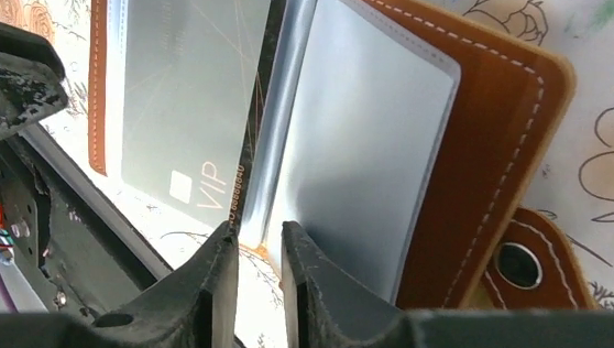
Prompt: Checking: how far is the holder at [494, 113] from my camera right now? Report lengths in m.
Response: The camera is 0.100 metres from the holder at [494, 113].

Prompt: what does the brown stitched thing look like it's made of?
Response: leather or faux leather

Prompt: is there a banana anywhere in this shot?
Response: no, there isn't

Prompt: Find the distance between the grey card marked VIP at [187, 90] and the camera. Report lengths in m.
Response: Its depth is about 0.153 metres.

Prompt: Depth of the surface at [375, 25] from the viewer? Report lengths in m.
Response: Its depth is about 0.112 metres.

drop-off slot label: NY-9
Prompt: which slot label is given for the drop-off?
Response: the drop-off slot label is NY-9.

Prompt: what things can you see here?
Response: a grey vip card, a brown stitched wallet-like holder, black gripper fingers, a patterned surface

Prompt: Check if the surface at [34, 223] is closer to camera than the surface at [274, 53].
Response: No

